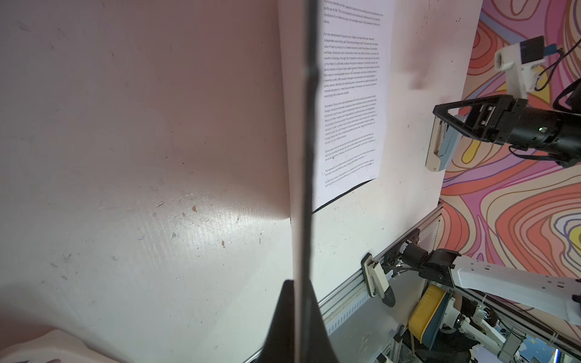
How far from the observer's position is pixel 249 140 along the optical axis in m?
0.252

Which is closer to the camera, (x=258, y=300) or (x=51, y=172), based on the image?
(x=51, y=172)

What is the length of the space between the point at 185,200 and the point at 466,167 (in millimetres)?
881

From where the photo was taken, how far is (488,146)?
2.145ft

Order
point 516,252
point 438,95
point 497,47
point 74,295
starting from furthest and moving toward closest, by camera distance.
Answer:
point 516,252
point 497,47
point 438,95
point 74,295

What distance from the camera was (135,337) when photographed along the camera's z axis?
0.232 metres

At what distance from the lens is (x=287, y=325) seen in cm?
6.8

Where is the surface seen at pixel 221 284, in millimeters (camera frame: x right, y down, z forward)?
(-98, 139, 284)

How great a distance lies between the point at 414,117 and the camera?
1.595ft

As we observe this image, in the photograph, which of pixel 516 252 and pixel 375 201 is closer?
pixel 375 201

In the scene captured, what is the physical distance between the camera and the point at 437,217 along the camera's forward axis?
78.9 centimetres

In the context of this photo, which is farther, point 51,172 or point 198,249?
point 198,249

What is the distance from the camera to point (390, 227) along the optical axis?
562 mm

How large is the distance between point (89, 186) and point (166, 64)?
12.1 cm

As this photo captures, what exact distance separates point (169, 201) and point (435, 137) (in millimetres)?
649

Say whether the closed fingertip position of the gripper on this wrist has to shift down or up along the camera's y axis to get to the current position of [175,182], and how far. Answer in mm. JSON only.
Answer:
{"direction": "up", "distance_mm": 47}

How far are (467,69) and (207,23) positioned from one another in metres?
0.747

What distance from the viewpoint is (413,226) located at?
665 mm

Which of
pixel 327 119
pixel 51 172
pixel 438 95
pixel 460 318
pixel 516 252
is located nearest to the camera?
pixel 51 172

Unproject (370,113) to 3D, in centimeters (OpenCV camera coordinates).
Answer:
(14.6, -11.4, 38.0)

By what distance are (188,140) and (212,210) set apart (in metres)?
0.083

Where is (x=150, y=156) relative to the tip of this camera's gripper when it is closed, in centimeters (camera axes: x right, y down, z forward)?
(-13.7, -7.1, 10.3)

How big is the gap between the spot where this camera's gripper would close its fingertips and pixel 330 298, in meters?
0.437

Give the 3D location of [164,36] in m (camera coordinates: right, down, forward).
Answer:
(-0.114, -0.118, 0.180)

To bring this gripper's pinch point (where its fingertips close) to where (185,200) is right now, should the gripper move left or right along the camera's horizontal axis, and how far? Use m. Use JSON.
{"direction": "left", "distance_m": 0.118}

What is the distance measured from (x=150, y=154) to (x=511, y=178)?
92.1 centimetres

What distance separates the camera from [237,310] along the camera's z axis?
1.030 ft
